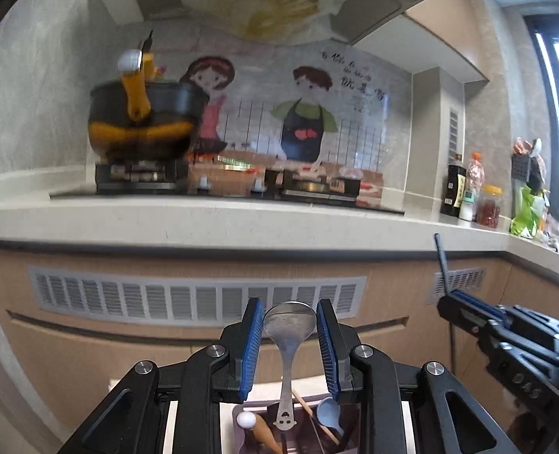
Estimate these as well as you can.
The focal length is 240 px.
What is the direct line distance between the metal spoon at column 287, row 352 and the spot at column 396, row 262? 34.6 cm
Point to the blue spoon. column 329, row 409
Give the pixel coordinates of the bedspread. I can't tell, because I don't see any bedspread.
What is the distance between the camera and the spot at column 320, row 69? 81.5 cm
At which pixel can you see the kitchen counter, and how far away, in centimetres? column 209, row 219, 27.5 cm
